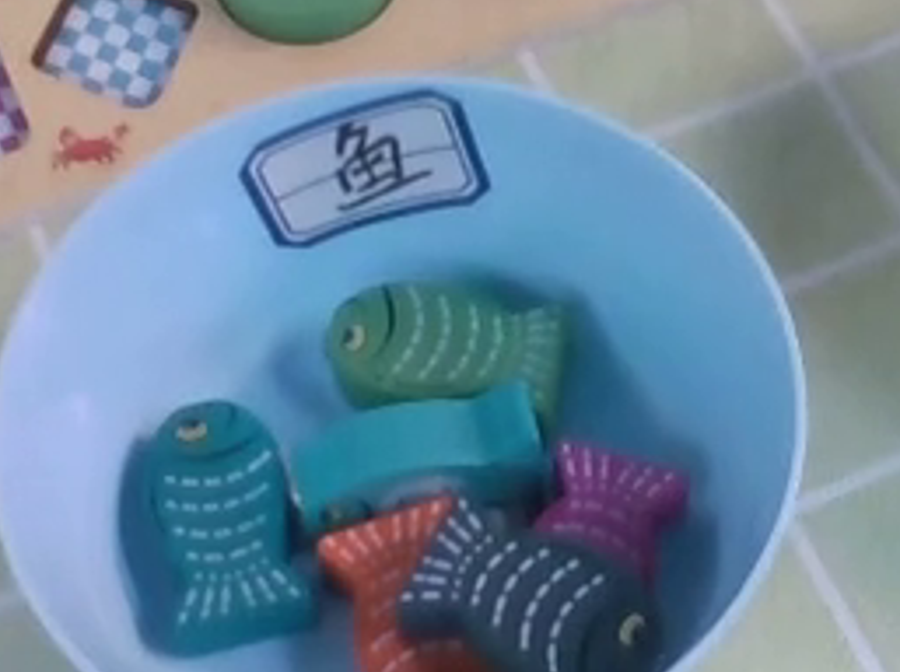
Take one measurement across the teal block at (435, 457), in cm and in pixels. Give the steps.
Real size ≈ 3.8 cm
Edges: (296, 482), (541, 439)
Size in the image = √((541 - 296)² + (482 - 439)²) = 249 px
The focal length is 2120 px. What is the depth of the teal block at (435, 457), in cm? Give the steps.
Depth = focal length × real size / size in the image = 2120 × 3.8 / 249 = 32.4 cm
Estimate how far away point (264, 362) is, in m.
0.347
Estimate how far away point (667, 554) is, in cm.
32.6
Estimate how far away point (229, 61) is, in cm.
38.1
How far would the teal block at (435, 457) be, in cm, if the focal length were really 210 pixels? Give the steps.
Depth = focal length × real size / size in the image = 210 × 3.8 / 249 = 3.2 cm
